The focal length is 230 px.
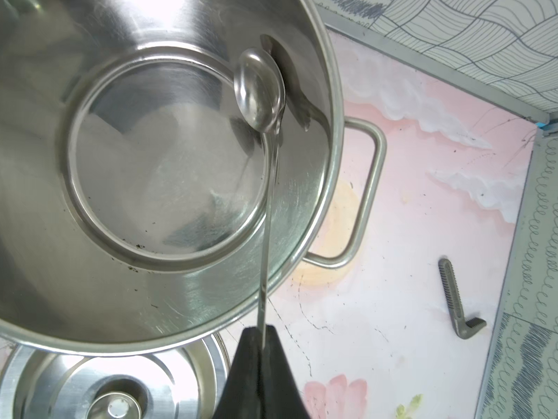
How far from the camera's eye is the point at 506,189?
1.420ft

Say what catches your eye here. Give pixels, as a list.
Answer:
- steel pot (15,203)

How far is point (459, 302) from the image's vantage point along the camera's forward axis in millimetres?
398

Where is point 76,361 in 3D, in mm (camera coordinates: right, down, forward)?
(-236, 165, 252)

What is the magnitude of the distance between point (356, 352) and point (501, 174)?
36.6 cm

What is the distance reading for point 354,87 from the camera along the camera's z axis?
1.155ft

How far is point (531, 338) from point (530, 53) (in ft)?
1.406

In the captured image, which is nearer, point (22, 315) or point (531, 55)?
point (22, 315)

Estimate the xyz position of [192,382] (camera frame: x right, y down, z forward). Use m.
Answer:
(-0.112, 0.207, 0.295)

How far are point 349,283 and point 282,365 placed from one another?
1.007 feet

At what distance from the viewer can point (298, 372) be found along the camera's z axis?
1.114 ft

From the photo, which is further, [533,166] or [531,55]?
[533,166]

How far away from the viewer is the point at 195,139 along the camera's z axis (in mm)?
292

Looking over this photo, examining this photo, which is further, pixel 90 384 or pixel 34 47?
pixel 90 384

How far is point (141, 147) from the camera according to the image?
27.5cm

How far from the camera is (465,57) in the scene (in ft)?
1.283

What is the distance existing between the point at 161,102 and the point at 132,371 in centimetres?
30.7

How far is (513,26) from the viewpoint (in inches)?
12.98
